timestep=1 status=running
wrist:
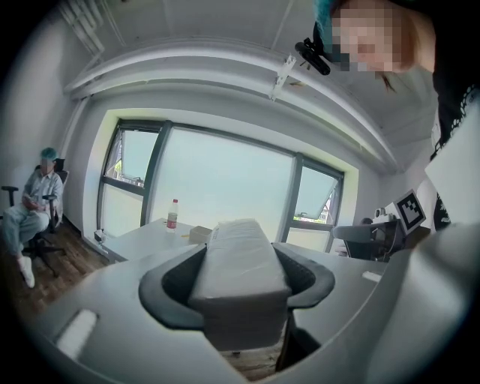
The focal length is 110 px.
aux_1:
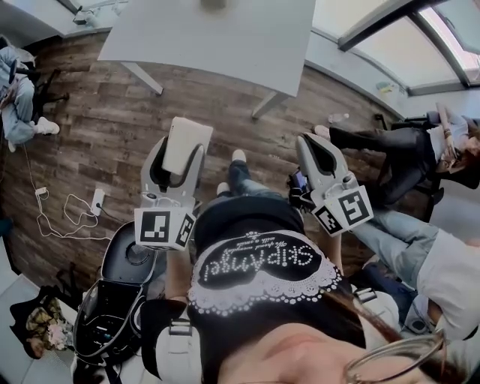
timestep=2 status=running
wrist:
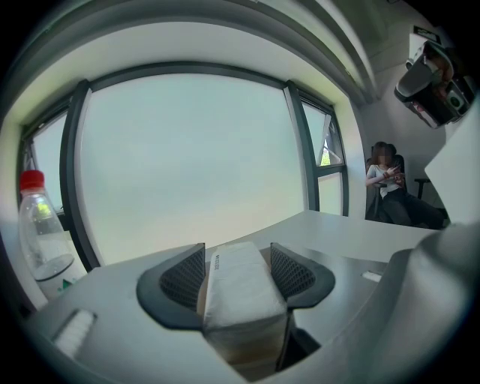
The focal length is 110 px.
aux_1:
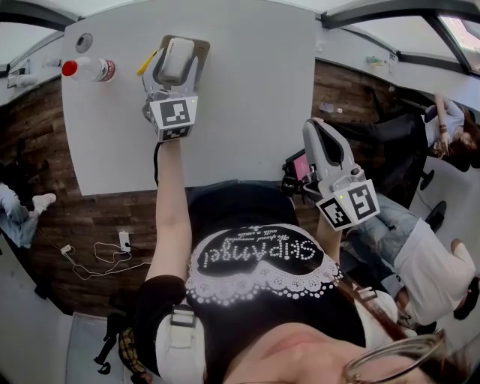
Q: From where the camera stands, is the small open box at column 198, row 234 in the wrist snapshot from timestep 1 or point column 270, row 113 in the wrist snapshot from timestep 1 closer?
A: small open box at column 198, row 234 in the wrist snapshot from timestep 1
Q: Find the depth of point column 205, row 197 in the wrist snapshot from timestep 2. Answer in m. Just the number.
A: 0.63
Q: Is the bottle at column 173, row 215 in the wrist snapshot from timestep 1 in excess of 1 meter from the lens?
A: No
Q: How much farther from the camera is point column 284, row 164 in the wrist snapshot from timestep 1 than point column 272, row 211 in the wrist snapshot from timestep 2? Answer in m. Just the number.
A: 0.59
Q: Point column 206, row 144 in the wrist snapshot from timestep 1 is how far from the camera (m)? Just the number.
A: 1.28
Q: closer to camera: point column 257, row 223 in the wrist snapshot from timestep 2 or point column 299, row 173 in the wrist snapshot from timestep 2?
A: point column 257, row 223 in the wrist snapshot from timestep 2
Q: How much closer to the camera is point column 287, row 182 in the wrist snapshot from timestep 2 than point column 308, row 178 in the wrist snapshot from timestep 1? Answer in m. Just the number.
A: 0.65
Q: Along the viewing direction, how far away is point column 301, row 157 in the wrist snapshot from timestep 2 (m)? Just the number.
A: 0.90
